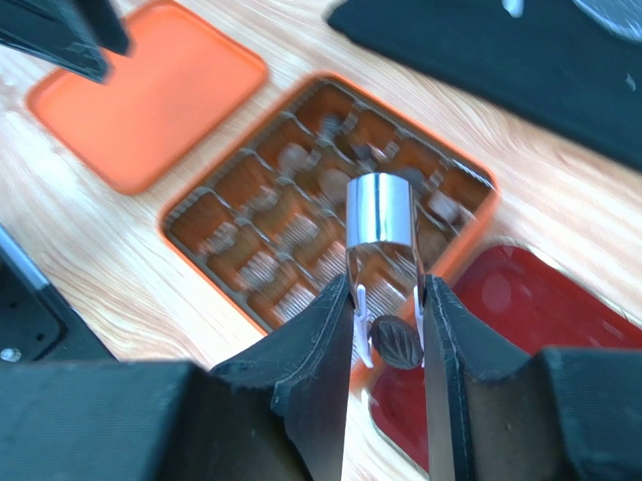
Question: Should the camera swing left or right to carry the dark red tray at (536, 311) away from the centre of the view?
Answer: Left.

Question: If I poke the dark red tray at (536, 311) on its left side, will it slide toward the centre of the photo?
Answer: No.

